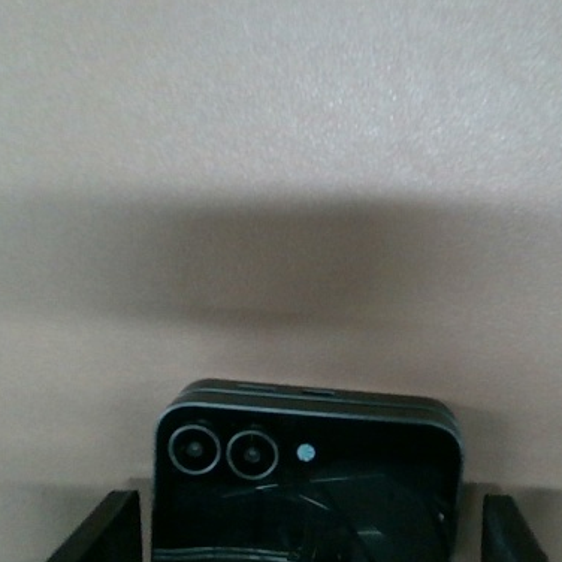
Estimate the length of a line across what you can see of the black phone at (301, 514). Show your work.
Real size ≈ 6.9 cm
Opposite edges: (152, 508), (454, 521)
Size in pixels = √((454 - 152)² + (521 - 508)²) = 302 px
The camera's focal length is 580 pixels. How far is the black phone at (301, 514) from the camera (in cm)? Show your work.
Distance = focal length · real size / size in pixels = 580 · 6.9 / 302 = 13.3 cm
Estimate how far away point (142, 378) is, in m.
0.14
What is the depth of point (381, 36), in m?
0.13
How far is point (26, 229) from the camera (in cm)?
13.7
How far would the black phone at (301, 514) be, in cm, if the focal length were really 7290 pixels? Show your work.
Distance = focal length · real size / size in pixels = 7290 · 6.9 / 302 = 166.6 cm
